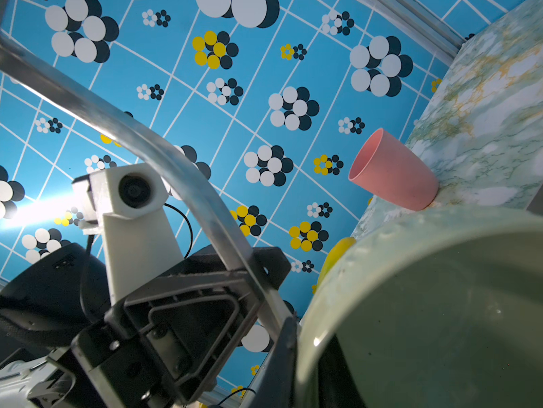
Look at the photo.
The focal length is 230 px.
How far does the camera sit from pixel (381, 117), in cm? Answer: ~52.1 centimeters
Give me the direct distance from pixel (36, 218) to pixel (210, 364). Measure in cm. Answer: ~77.3 centimeters
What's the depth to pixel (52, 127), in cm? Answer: ~61.4 centimeters
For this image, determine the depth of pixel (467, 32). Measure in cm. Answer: ~42.2 centimeters
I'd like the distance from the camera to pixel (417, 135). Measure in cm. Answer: ~41.9 centimeters
